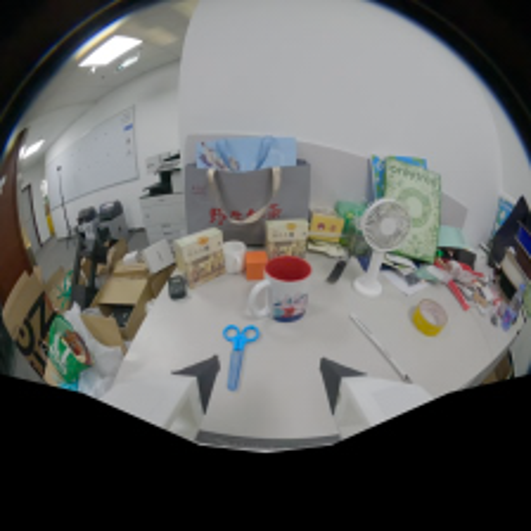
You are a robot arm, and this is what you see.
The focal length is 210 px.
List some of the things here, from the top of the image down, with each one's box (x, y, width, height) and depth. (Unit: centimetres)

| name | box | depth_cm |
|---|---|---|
| gray paper bag | [185, 159, 126, 88] | 47.8 |
| green book | [384, 159, 57, 104] | 45.8 |
| white handheld fan | [353, 199, 57, 97] | 34.1 |
| cardboard box | [311, 209, 33, 33] | 54.2 |
| beige patterned box | [266, 218, 42, 40] | 48.2 |
| beige patterned box | [175, 228, 50, 59] | 42.5 |
| cardboard box | [140, 239, 35, 34] | 133.6 |
| white cup | [223, 242, 24, 33] | 46.7 |
| orange cube | [244, 251, 24, 29] | 45.0 |
| white cup | [249, 256, 62, 66] | 40.4 |
| cardboard box | [92, 277, 60, 64] | 124.9 |
| yellow tape roll | [412, 299, 36, 38] | 34.5 |
| blue scissors | [223, 325, 38, 66] | 33.0 |

